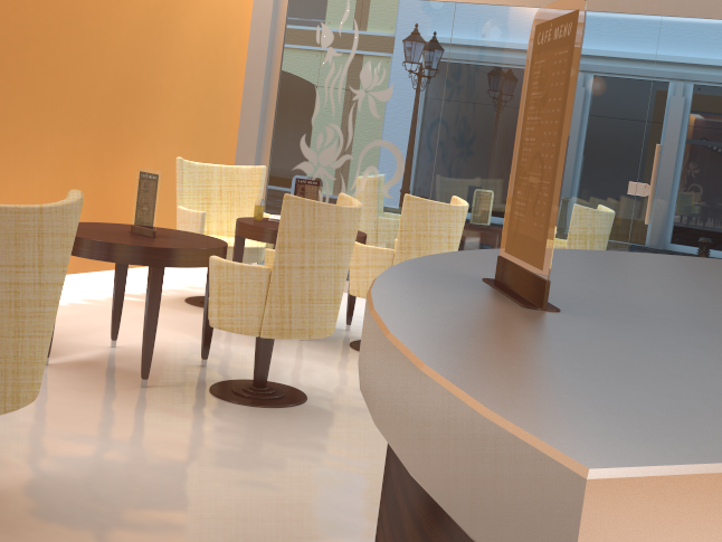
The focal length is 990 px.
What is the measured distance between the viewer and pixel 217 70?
8270 mm

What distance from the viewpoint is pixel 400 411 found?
3.01 feet

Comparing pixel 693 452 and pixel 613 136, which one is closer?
pixel 693 452

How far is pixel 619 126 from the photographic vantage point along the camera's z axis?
741 cm

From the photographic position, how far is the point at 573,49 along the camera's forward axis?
1.26 m

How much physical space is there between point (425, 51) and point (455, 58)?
271 mm

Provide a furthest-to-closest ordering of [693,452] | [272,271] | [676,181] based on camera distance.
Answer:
[676,181]
[272,271]
[693,452]

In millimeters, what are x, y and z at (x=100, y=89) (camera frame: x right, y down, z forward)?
(-1842, -1281, 7017)

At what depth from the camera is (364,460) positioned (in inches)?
161

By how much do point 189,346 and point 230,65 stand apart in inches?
137

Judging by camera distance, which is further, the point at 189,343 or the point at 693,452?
the point at 189,343

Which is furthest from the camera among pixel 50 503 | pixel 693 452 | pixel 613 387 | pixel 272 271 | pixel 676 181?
pixel 676 181

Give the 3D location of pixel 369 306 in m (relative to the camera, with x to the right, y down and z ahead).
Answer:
(0.01, 0.04, 1.17)

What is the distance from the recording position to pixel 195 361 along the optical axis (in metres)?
5.41

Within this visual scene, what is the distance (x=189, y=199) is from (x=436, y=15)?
254 cm

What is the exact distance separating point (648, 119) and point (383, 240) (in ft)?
7.77

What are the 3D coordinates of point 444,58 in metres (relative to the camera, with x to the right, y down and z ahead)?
(0.68, -1.73, 7.97)

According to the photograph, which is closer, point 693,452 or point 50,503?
point 693,452

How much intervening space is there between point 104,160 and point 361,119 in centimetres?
222

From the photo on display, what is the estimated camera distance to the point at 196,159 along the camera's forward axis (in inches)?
324

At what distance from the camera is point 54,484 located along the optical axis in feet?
11.3

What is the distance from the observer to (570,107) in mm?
1248

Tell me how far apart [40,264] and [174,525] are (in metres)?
0.94
